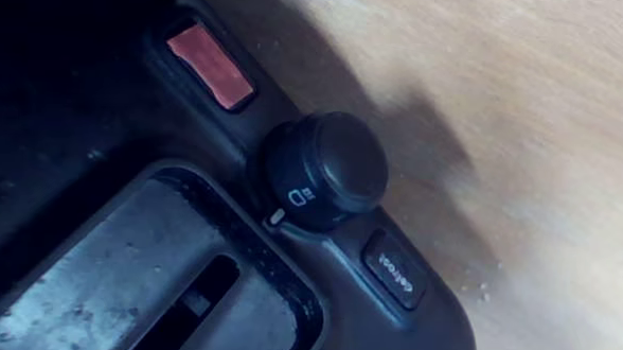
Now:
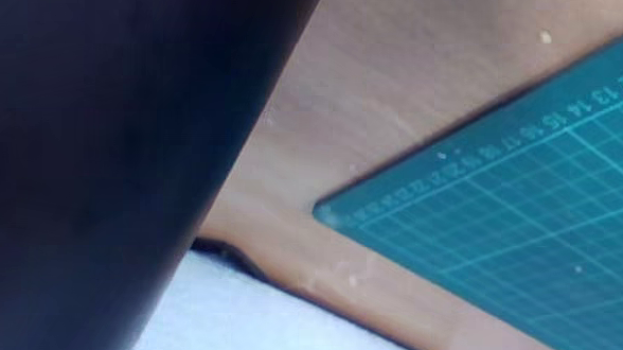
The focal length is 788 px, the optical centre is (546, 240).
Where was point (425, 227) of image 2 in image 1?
out of view
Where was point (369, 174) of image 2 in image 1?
out of view
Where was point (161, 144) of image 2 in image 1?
out of view
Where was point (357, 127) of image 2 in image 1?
out of view
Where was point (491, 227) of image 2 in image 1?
out of view
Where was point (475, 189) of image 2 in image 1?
out of view
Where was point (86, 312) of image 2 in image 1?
out of view
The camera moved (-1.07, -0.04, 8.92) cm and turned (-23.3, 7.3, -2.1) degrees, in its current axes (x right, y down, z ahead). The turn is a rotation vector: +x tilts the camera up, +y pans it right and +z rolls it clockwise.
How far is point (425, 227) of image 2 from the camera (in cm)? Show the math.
Match in image 1: out of view, so can't triangulate
Depth: about 42.5 cm
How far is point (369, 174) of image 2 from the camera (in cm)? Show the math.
Match in image 1: out of view, so can't triangulate
Depth: about 39.9 cm
